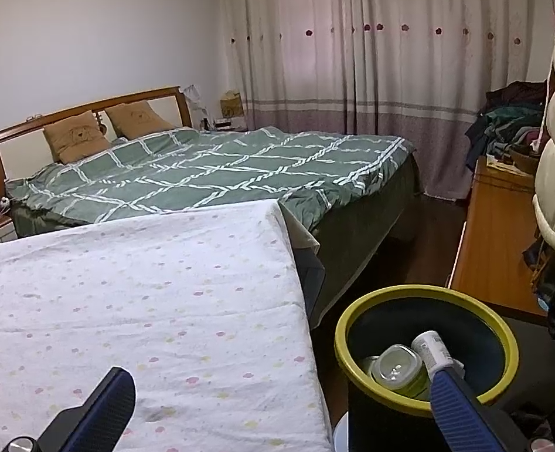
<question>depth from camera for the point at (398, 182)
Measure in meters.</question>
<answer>1.89</answer>
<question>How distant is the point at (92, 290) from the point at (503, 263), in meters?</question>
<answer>0.88</answer>
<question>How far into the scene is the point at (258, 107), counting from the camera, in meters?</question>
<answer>3.54</answer>
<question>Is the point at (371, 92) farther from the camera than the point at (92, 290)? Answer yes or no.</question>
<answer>Yes.</answer>
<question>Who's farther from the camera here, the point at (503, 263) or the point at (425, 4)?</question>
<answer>point at (425, 4)</answer>
